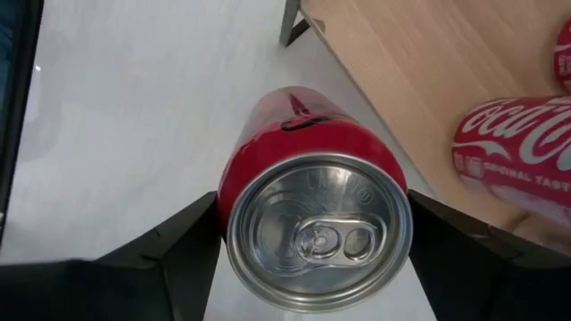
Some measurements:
On a centred gripper, which side is a bumper pad against the red Coca-Cola can near (x=512, y=137) least needed, right or left? Left
If a zoomed-in crop is centered on the red cola can near (x=314, y=209) and I want it on the red Coca-Cola can near (x=512, y=137) instead, which way do I slide the crop, right or left? Right
If the two were slid sideways, each keeping its distance from the camera, until they overlapped in the picture, which of the red Coca-Cola can near (x=512, y=137) or the red cola can near (x=314, y=209) would be partly hidden? The red Coca-Cola can
